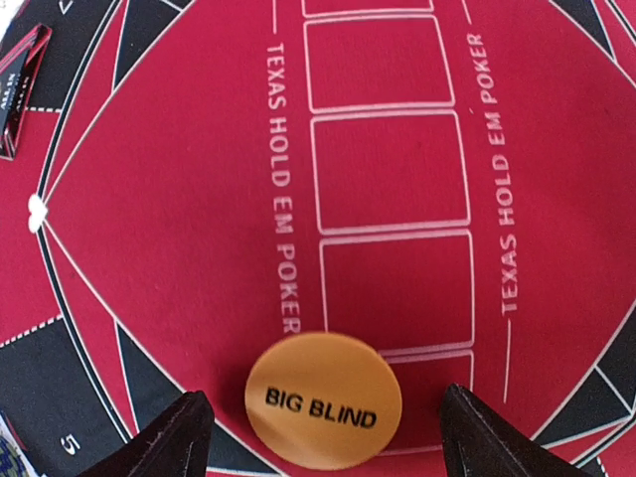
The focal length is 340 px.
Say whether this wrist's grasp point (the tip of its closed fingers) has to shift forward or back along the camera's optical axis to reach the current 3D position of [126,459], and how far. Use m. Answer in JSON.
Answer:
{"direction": "back", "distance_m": 0.039}

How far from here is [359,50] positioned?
3.85 inches

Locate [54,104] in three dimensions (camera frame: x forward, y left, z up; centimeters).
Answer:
(11.1, 11.8, 5.9)

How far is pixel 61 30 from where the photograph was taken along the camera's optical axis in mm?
112

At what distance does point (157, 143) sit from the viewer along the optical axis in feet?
0.343

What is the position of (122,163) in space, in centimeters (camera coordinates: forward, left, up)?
(10.6, 7.1, 2.6)

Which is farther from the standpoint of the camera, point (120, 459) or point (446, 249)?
point (446, 249)

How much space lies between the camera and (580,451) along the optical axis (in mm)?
88

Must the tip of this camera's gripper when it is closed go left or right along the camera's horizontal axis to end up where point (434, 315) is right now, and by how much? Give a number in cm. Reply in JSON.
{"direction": "right", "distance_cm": 3.3}

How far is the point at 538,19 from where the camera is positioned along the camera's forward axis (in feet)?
0.299

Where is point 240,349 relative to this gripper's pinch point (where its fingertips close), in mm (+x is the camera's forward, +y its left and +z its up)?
(7, 26, 17)

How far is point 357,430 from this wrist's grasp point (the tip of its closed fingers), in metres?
0.013

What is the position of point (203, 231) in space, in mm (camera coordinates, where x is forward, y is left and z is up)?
(102, 37, 2)

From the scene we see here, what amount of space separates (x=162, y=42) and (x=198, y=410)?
129 mm

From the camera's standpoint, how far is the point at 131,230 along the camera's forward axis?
0.105m

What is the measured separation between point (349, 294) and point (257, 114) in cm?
6.2

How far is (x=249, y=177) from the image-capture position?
10.1 centimetres

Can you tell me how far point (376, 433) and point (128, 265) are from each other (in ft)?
0.325

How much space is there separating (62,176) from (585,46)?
0.216 m

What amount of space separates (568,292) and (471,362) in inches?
1.61

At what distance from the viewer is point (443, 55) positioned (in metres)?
0.095

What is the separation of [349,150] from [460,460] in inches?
3.85

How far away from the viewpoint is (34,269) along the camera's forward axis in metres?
0.111
